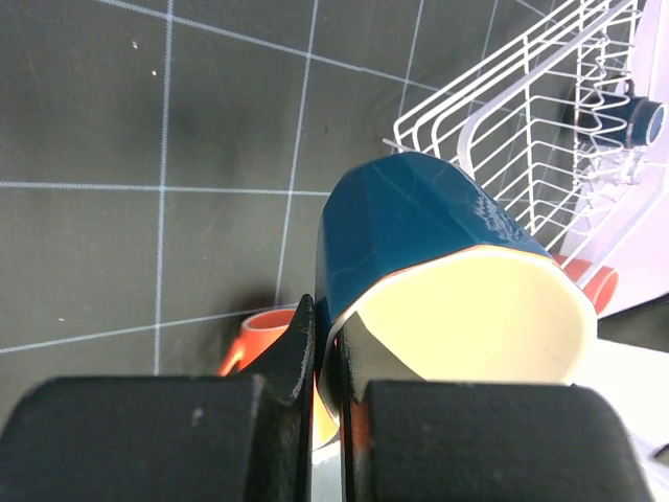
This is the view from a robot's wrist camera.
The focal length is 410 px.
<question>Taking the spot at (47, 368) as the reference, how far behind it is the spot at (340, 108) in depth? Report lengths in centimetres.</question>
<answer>6.9</answer>
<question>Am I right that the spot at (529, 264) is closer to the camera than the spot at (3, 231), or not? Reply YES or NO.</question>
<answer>YES.</answer>
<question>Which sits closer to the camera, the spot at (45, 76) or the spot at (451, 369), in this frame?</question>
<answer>spot at (451, 369)</answer>
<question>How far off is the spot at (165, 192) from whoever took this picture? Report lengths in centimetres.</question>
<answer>28.8</answer>
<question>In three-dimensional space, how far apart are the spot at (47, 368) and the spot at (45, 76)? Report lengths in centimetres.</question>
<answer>19.0</answer>
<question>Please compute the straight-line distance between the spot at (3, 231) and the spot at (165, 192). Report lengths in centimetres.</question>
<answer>9.5</answer>
